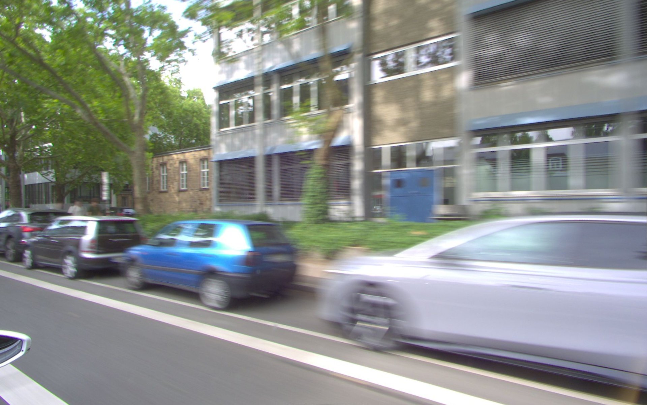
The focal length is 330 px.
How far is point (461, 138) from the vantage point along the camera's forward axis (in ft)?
38.2

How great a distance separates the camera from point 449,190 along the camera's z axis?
26.8 metres

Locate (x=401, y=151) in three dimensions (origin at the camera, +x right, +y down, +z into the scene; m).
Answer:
(3.52, -2.51, 15.05)

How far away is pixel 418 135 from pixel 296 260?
9.04 metres

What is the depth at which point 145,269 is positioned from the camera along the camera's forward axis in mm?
6337

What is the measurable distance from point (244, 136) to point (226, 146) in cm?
131

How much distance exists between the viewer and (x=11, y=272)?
8434 millimetres

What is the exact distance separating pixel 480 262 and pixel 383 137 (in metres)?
11.2

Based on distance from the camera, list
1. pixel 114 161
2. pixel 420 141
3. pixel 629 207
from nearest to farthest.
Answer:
pixel 629 207 < pixel 420 141 < pixel 114 161

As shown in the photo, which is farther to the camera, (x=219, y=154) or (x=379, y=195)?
(x=219, y=154)

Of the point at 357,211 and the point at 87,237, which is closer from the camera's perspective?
the point at 87,237

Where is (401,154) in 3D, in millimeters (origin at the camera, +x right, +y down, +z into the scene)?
(3755, -2509, 16062)

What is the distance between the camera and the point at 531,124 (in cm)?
1021

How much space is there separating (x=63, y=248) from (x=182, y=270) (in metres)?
4.50

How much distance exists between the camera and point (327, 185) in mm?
10724

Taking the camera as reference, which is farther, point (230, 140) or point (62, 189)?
point (62, 189)

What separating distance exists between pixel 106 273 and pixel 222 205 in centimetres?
968

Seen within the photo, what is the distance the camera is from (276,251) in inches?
219

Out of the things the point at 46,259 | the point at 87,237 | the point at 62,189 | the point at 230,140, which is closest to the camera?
the point at 87,237

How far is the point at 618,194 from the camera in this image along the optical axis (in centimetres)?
950

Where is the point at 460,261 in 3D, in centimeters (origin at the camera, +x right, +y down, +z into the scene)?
(138, 51, 333)

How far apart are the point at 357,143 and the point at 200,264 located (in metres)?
9.68

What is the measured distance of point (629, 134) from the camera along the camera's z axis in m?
9.35
